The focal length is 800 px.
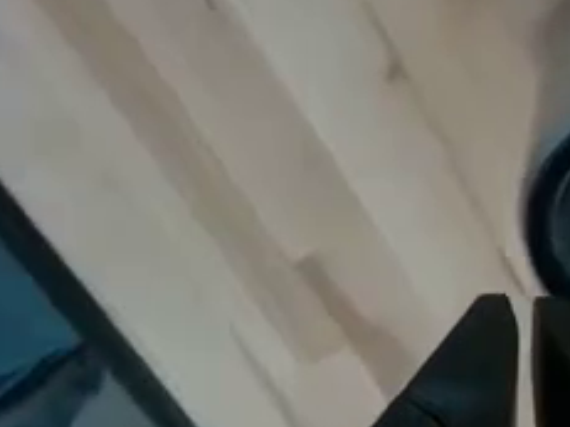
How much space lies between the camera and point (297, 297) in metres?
0.364

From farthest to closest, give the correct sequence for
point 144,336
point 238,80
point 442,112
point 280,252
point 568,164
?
point 144,336
point 280,252
point 238,80
point 442,112
point 568,164

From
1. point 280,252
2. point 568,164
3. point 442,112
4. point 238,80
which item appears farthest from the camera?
point 280,252

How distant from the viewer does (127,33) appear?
0.340 m

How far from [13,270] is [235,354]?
11.5cm

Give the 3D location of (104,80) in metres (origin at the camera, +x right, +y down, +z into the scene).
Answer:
(-0.071, -0.055, 0.352)

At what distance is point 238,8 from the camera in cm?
32.0

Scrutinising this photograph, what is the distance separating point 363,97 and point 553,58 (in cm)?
7.6

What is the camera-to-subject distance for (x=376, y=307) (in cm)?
35.3

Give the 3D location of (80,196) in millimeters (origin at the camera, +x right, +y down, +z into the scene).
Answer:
(-86, -8, 379)

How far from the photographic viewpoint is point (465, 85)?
0.988 feet

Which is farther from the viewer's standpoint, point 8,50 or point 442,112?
point 8,50

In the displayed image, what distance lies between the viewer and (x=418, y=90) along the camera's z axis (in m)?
0.309

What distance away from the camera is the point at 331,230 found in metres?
0.345

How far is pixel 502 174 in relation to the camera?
0.310 meters

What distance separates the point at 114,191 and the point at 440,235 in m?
0.143

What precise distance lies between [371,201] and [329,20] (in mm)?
75

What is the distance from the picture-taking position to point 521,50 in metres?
0.289

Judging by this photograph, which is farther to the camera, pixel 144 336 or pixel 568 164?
pixel 144 336

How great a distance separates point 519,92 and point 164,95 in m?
0.145

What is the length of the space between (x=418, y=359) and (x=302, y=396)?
61mm

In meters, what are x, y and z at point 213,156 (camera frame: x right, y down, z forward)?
(-0.028, -0.024, 0.349)
